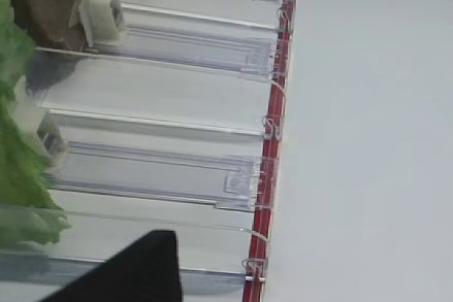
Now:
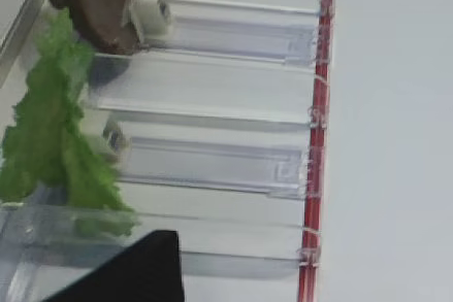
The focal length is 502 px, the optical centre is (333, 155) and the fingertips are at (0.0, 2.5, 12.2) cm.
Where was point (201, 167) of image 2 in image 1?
[144, 175]
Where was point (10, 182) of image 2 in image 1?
out of view
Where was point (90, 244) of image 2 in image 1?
[11, 255]
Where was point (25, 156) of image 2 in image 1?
out of view
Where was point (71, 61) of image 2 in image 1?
[7, 44]
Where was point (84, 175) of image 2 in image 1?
[9, 169]
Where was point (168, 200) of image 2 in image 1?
[105, 208]
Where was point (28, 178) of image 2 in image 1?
out of view
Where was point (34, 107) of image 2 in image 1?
out of view
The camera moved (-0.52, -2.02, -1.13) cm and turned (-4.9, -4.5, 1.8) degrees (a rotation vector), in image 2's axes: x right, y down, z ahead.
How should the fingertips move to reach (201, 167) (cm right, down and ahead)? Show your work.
Same point in image 1: (144, 175)
Lens distortion: small
Without the rotation = (144, 175) rotated by (4.9, 4.5, -1.8) degrees = (188, 137)
Shift in y = 137 − 167 = -30 px
Pixels from centre = 137 − 155 = -18 px
Depth = (focal length × move down − pixels from centre × move ahead) ÷ shift = (502 × (-2.02) − (-18) × (-1.13)) ÷ (-30) = (-1014.04 − 20.34) ÷ (-30) = -1034.38 ÷ (-30) = 34.5 cm
Right of the camera = (x − centre x) × depth ÷ focal length = (201 − 333) × 34.5 ÷ 502 = -9.1 cm
Down from the camera = (y − centre y) × depth ÷ focal length = (167 − 155) × 34.5 ÷ 502 = 0.8 cm
Offset = (right, down, depth) − fingertips = (-9.1, 0.8, 34.5) − (0.0, 2.5, 12.2) = (-9.1, -1.7, 22.3) cm
Is that point where the fingertips would close? no
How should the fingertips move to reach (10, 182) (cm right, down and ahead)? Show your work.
Same point in image 1: out of view, so can't triangulate
Estimated depth ≈ 25.9 cm
Right of the camera ≈ -16.4 cm
Down from the camera ≈ 1.4 cm
Offset = (right, down, depth) − fingertips = (-16.4, 1.4, 25.9) − (0.0, 2.5, 12.2) = (-16.4, -1.1, 13.7) cm
Is that point where the fingertips would close? no
